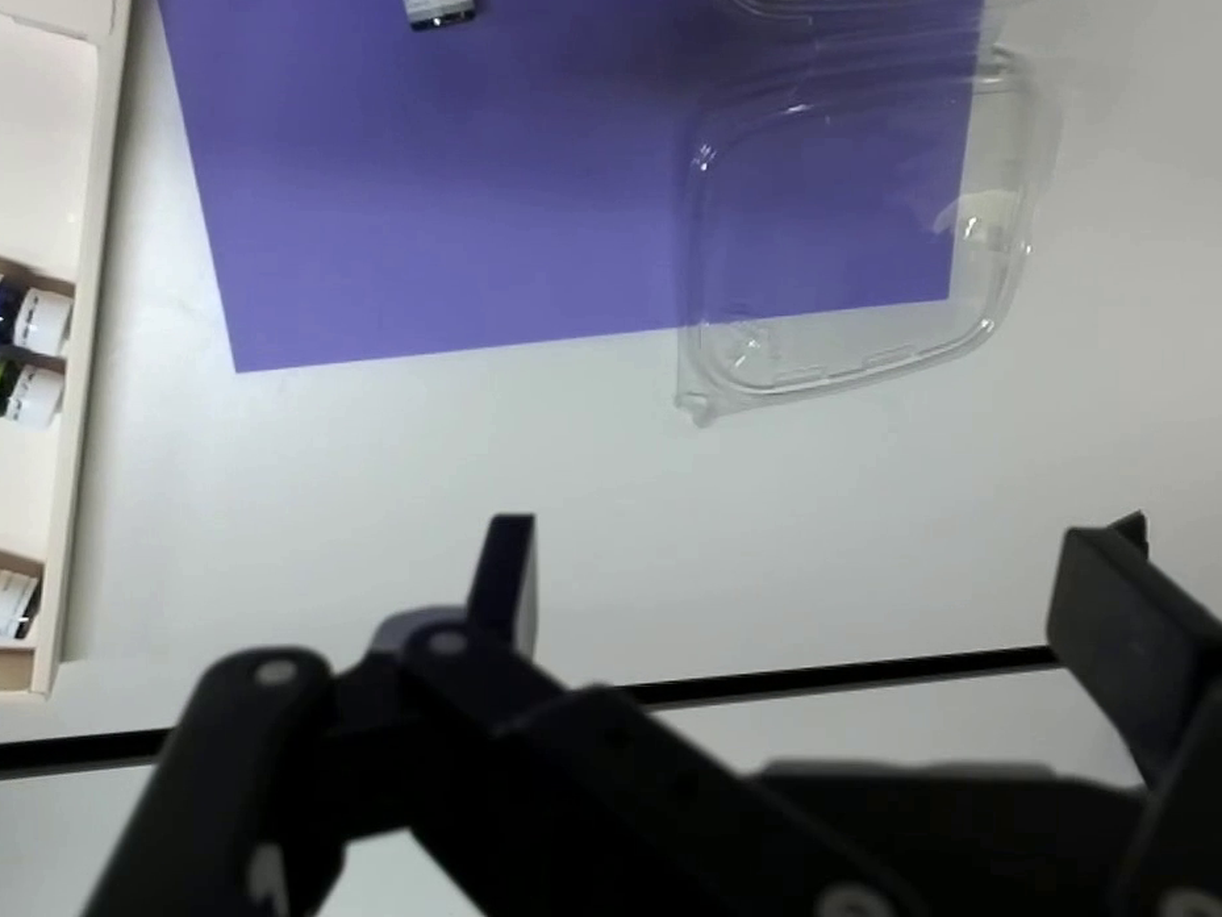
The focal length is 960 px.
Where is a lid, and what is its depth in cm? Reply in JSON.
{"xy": [868, 158], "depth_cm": 42.6}
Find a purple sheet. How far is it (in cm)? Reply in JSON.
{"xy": [441, 169], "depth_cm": 37.3}
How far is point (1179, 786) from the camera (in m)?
0.087
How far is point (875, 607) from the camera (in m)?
0.535
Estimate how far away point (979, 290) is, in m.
0.473
